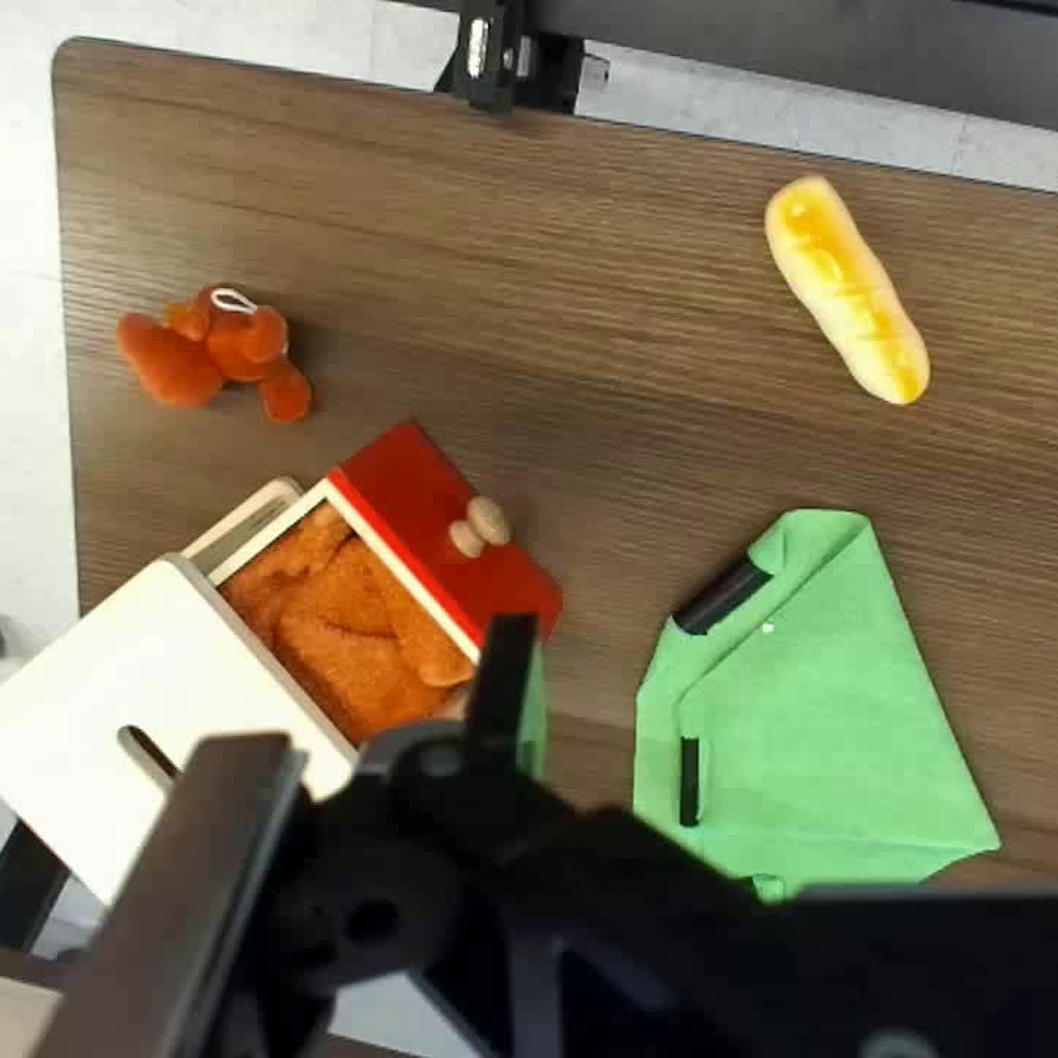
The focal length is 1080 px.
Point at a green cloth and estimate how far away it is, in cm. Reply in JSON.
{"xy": [819, 704], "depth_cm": 50.3}
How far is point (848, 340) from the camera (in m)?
0.42
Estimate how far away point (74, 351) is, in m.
0.51
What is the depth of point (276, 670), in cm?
43.4
